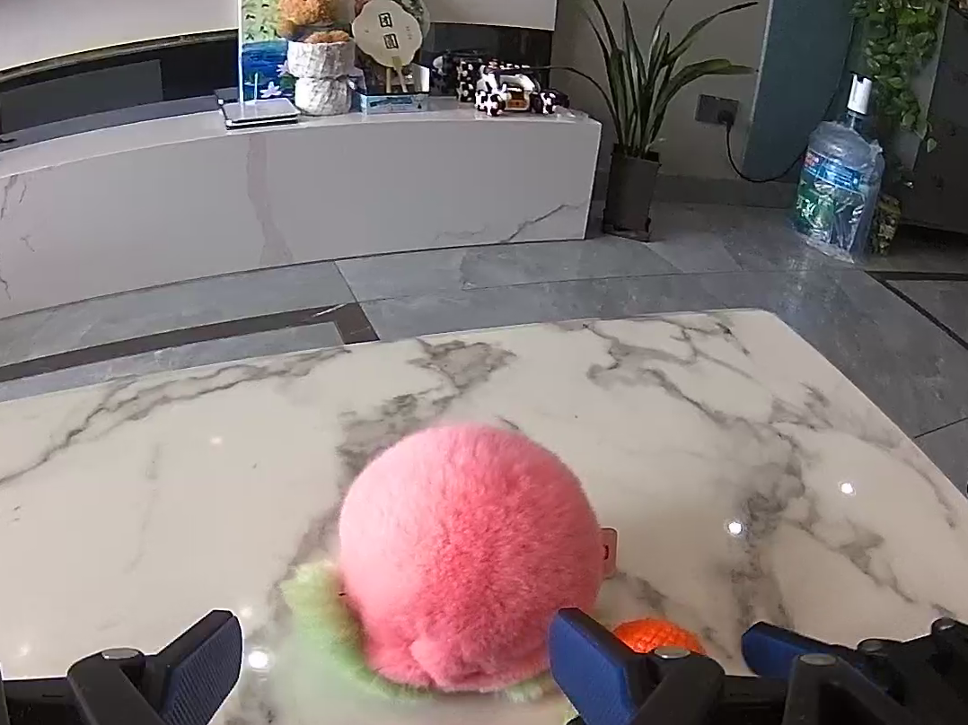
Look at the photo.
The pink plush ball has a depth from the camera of 0.176 m.
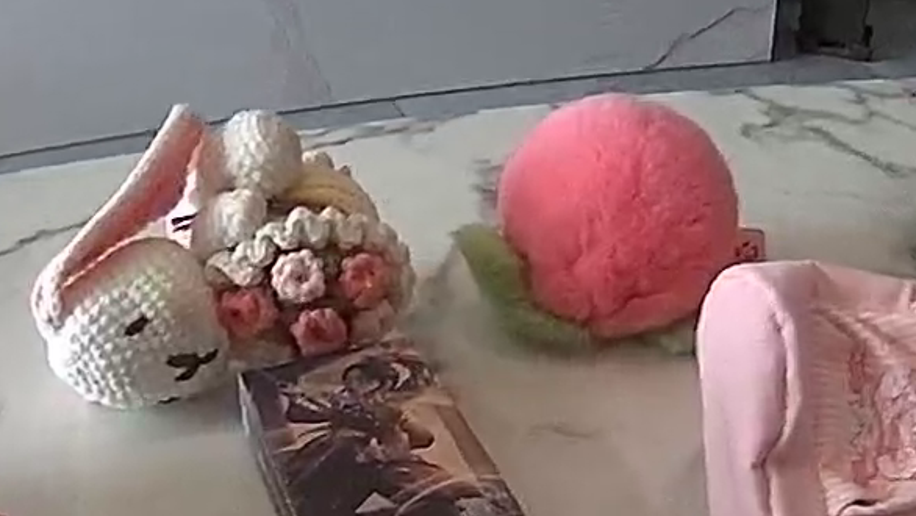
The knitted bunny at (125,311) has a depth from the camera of 0.345 m.
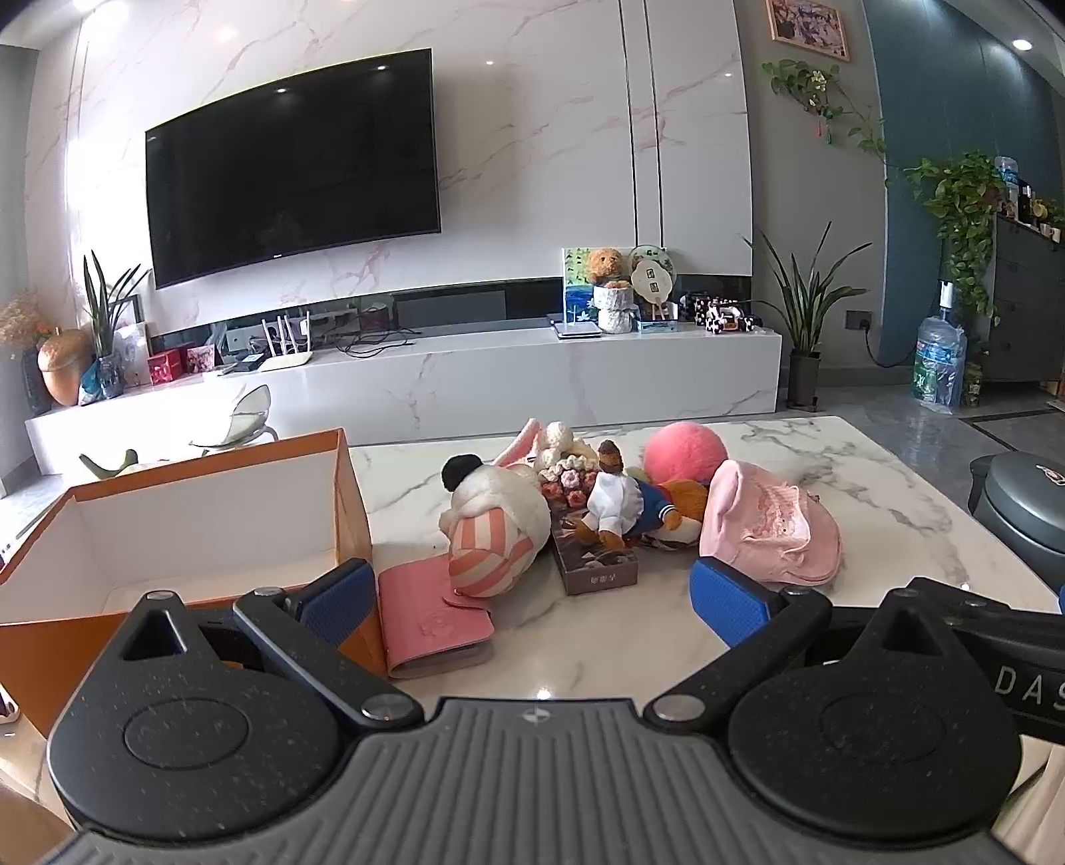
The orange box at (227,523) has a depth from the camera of 0.376 m.
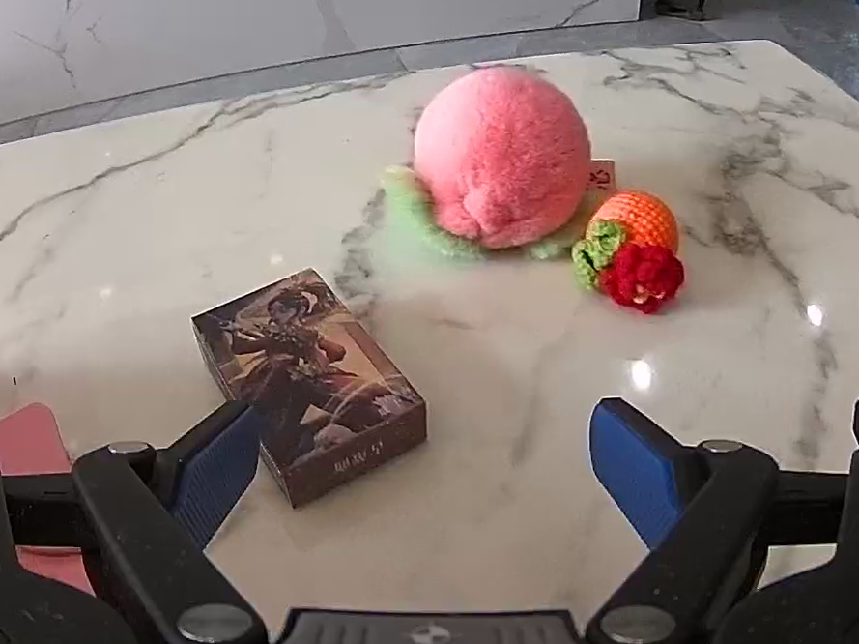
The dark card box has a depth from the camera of 0.261 m.
